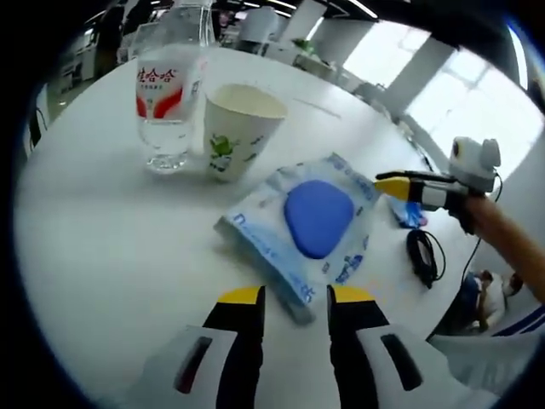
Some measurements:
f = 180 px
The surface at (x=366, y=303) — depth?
7.4 cm

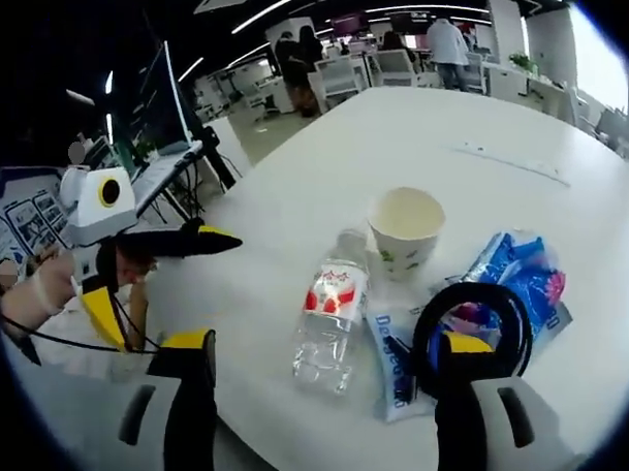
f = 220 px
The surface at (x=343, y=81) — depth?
223.3 cm

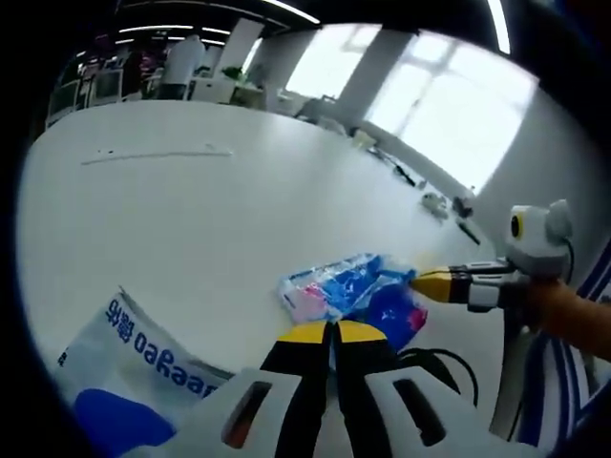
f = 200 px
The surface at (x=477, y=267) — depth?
17.7 cm

